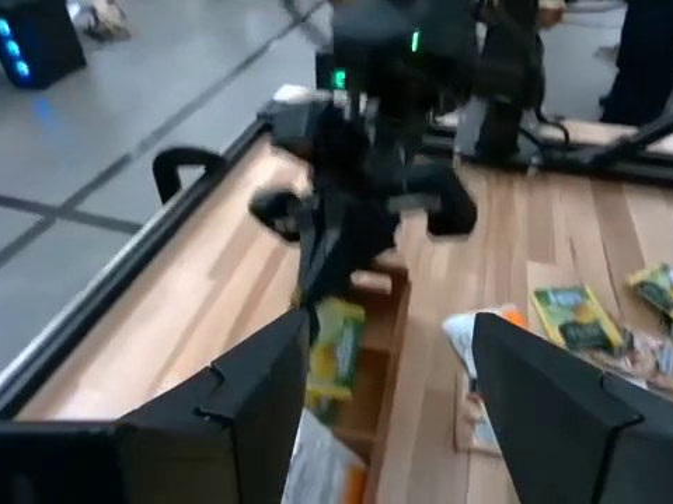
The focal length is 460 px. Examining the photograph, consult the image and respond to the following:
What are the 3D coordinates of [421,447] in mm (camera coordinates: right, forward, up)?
(67, 350, -153)

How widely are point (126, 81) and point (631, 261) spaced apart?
10.825ft

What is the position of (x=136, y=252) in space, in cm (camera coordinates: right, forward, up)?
(-22.0, 51.2, -0.1)

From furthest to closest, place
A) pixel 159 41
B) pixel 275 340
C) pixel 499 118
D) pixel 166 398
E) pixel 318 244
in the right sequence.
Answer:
1. pixel 159 41
2. pixel 499 118
3. pixel 318 244
4. pixel 275 340
5. pixel 166 398

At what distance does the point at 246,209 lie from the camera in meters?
0.590

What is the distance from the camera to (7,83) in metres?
3.070

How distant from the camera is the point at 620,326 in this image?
42.9 cm

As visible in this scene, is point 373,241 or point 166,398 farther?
point 373,241

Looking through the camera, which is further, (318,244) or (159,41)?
(159,41)

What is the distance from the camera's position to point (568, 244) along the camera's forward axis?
1.718 feet

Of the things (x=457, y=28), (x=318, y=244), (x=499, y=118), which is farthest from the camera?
(x=499, y=118)

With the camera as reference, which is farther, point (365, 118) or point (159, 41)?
point (159, 41)

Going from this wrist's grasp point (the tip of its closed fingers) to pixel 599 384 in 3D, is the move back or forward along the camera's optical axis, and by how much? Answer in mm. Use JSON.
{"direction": "back", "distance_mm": 40}

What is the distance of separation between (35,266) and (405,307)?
1795 millimetres

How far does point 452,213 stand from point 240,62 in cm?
340.5

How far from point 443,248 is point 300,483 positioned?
0.325 metres

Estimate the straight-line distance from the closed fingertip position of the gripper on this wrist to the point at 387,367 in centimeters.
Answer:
26.3

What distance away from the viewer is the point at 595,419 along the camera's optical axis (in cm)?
6.1

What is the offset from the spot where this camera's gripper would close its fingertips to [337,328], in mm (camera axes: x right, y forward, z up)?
(-15, 221, -36)

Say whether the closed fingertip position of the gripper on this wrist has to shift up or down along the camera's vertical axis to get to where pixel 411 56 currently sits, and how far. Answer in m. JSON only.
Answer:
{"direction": "up", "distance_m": 0.157}

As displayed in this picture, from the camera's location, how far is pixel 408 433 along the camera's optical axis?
1.179 feet

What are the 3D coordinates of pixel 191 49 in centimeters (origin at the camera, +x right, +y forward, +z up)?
(-110.5, 352.6, 155.0)

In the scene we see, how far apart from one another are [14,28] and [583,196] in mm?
3356

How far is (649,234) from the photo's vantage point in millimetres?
535

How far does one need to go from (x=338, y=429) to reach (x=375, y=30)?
275 mm

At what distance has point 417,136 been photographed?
1.191 ft

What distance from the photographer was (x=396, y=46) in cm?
30.8
